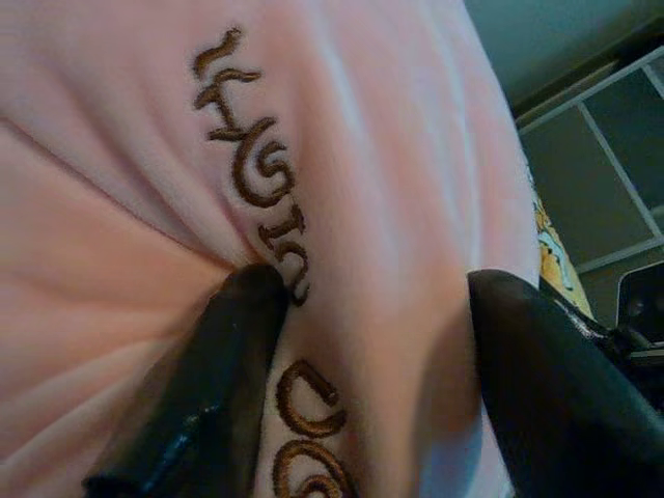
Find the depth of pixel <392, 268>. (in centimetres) ~8.4 cm.
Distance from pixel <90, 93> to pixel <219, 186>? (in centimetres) ~3.1 cm.
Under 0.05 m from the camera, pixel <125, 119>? No.
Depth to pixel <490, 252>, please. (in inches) ~4.4 in.
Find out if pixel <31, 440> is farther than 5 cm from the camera Yes.
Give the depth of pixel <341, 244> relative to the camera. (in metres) ~0.083 m.
